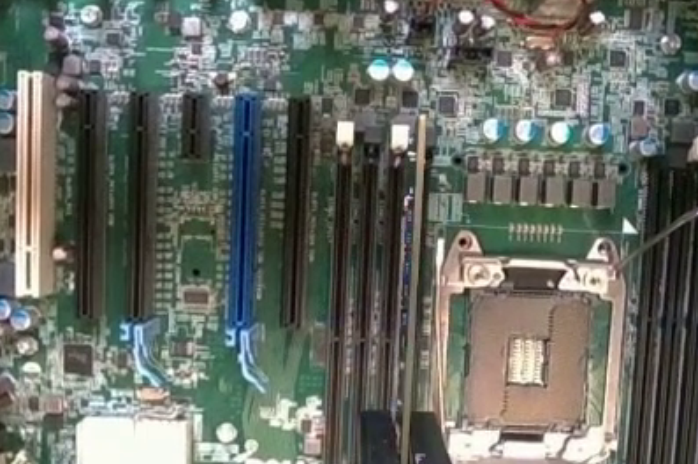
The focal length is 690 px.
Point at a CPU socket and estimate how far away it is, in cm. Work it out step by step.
Position in the image: (530, 364)
Opposite edges: (522, 450), (532, 255)
Size in pixels = √((532 - 522)² + (450 - 255)²) = 195 px
Physical size ≈ 8.0 cm
Depth = focal length · physical size / size in pixels = 690 · 8.0 / 195 = 28.3 cm
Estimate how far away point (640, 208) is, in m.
0.278
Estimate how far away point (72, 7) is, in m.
0.271
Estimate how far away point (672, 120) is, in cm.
27.5
